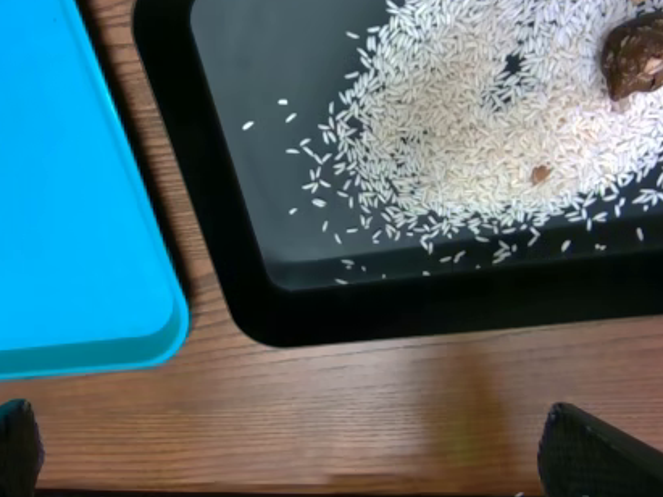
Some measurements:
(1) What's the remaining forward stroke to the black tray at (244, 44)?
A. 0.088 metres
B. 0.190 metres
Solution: B
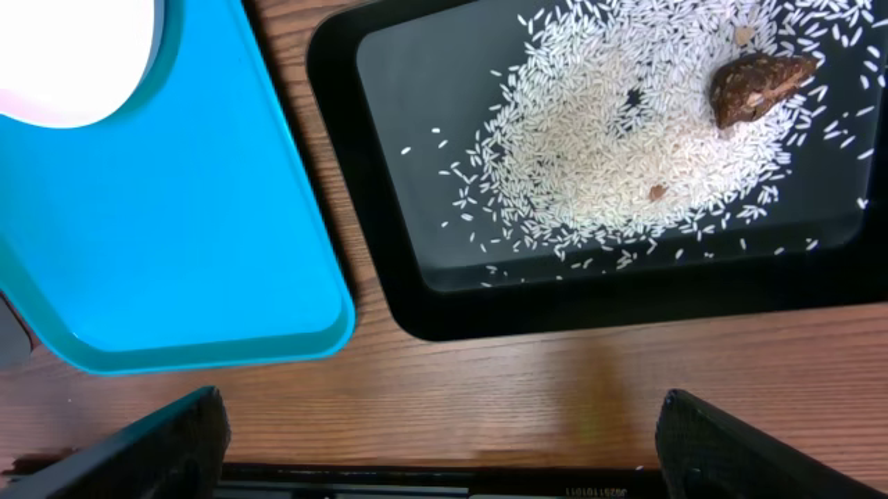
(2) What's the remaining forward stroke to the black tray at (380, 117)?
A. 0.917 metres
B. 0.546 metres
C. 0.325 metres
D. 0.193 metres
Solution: D
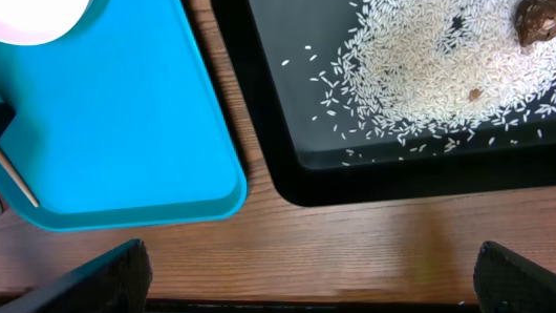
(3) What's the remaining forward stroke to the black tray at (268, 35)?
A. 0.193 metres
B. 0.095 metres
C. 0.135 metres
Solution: A
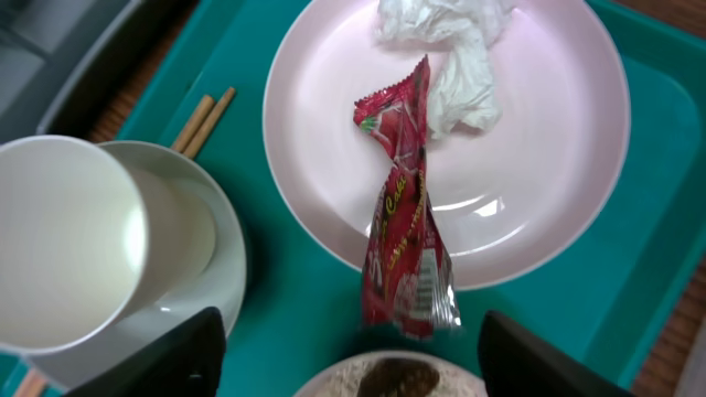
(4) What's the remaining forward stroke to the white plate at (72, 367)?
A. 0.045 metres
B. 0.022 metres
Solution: A
